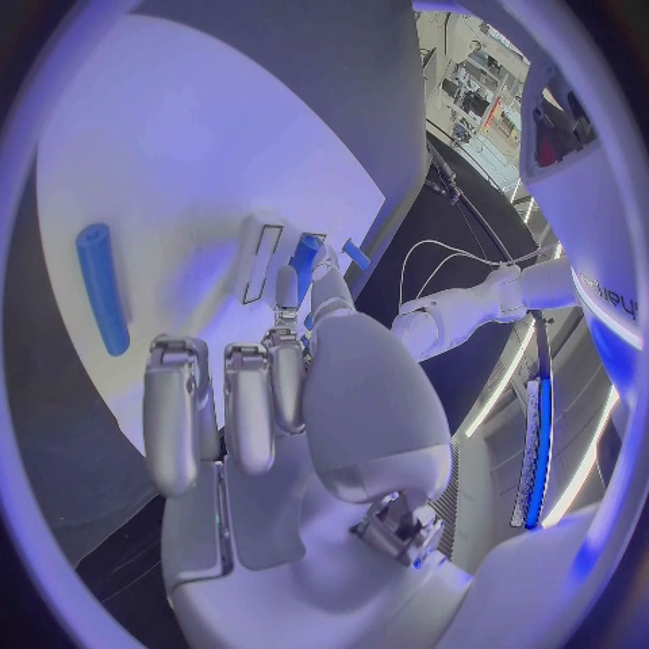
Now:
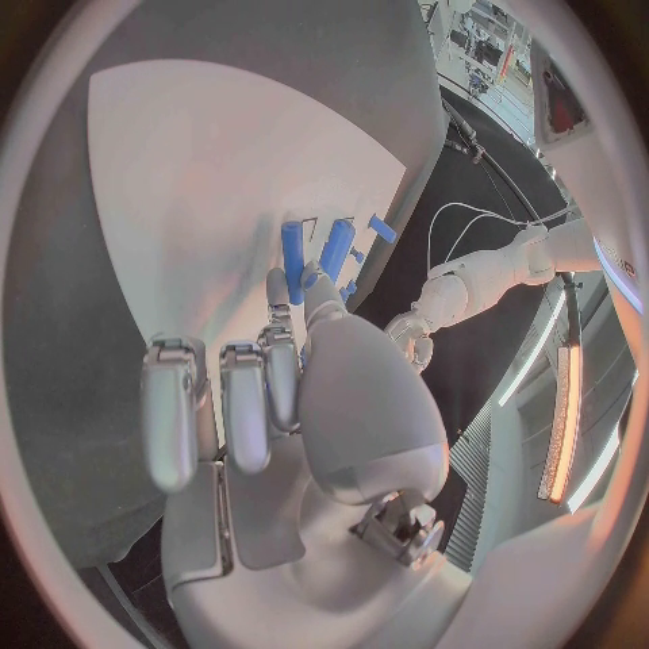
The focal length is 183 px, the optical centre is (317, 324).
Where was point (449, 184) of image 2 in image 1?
[425, 223]
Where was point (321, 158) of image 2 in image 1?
[295, 163]
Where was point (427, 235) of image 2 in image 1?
[401, 271]
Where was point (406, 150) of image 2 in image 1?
[387, 180]
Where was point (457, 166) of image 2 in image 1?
[434, 207]
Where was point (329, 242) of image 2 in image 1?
[295, 257]
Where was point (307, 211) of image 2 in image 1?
[274, 219]
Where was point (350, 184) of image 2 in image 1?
[326, 201]
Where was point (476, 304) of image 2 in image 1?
[446, 341]
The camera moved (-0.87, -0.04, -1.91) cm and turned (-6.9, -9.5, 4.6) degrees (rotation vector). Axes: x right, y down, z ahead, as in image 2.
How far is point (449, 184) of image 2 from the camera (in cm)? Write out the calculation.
Same point in image 1: (425, 223)
Lens distortion: too large to triangulate
Depth by eye ~ 51.6 cm
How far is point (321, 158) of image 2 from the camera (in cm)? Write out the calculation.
Same point in image 1: (295, 163)
Lens distortion: too large to triangulate
Depth by eye ~ 11.7 cm
